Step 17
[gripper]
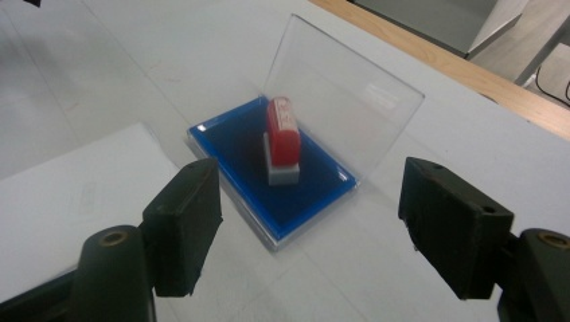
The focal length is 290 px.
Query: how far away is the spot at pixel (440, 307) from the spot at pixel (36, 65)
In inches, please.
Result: Approx. 18.3 in
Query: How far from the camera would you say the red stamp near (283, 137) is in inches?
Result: Approx. 7.8 in
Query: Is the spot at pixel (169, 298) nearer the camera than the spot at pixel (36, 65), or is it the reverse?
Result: The spot at pixel (169, 298)
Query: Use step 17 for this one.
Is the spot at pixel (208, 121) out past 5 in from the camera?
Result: Yes
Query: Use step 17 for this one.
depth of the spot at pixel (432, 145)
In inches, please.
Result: Approx. 11.4 in
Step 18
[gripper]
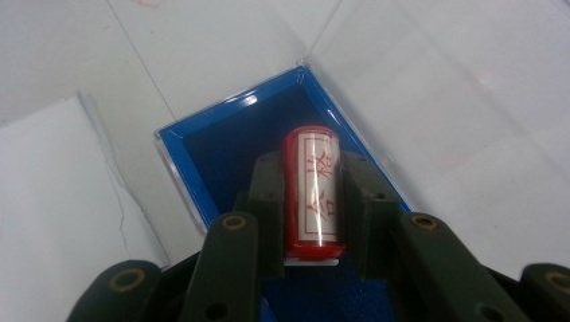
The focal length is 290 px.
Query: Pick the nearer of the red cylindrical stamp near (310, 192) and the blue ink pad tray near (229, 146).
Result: The red cylindrical stamp
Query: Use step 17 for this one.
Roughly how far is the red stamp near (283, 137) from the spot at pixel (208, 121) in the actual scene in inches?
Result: Approx. 4.0 in
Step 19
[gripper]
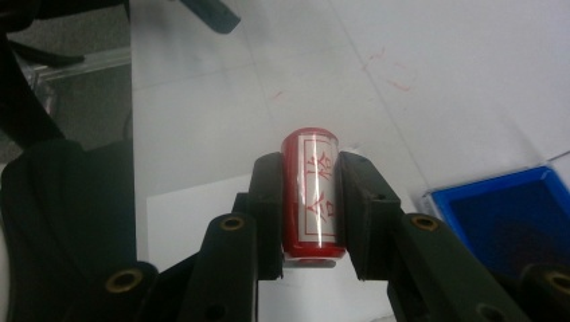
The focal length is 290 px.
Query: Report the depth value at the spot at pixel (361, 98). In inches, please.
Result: Approx. 9.4 in
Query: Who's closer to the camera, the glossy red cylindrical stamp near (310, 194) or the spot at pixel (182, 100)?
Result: The glossy red cylindrical stamp near (310, 194)
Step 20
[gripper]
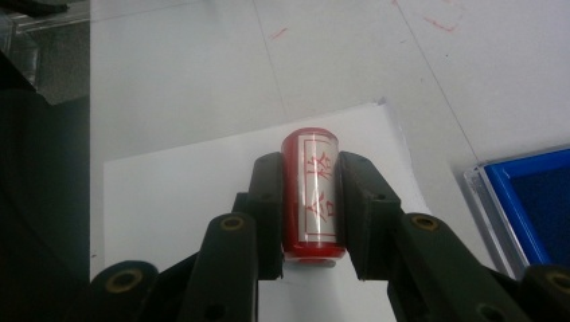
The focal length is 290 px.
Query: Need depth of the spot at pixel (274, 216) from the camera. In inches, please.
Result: Approx. 3.0 in
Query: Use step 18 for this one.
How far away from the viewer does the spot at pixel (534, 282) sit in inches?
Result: Approx. 2.2 in
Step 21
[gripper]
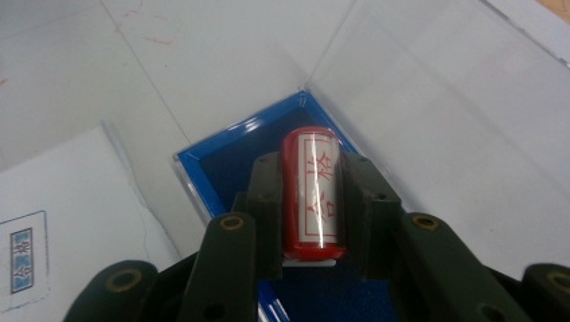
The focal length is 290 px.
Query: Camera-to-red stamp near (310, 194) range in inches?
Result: Approx. 3.5 in
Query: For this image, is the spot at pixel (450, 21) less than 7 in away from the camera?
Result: No
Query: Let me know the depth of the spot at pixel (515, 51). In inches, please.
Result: Approx. 8.6 in
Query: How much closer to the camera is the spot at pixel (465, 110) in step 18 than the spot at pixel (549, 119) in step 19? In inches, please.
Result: 2.1 in
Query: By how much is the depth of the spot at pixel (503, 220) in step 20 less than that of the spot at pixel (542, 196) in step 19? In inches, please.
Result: 2.1 in
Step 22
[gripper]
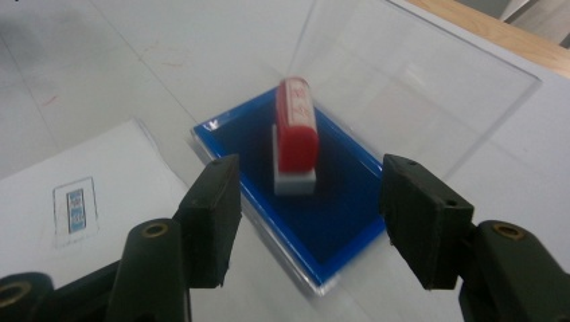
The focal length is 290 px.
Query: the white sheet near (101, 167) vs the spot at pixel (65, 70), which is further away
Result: The spot at pixel (65, 70)
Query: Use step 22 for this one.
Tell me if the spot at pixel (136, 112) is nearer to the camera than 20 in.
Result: Yes
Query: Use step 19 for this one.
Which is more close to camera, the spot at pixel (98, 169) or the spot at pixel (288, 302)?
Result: The spot at pixel (288, 302)
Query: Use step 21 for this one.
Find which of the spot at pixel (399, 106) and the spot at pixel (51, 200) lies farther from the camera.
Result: The spot at pixel (399, 106)
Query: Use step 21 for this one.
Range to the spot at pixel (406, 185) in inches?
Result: Approx. 6.6 in
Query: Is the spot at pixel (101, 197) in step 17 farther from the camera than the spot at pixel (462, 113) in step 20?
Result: Yes
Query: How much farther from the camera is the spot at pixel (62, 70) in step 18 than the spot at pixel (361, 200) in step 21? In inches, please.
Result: 3.5 in
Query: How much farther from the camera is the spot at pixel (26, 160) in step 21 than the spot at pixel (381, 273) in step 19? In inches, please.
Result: 3.5 in
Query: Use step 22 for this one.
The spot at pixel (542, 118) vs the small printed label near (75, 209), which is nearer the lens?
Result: The small printed label near (75, 209)
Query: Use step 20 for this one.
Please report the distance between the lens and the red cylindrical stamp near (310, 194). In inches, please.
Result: Approx. 3.5 in
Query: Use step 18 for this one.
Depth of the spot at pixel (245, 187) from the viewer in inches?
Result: Approx. 5.2 in
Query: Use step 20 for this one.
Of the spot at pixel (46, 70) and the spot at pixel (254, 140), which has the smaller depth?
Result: The spot at pixel (254, 140)
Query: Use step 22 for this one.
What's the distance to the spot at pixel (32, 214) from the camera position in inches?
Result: Approx. 7.0 in
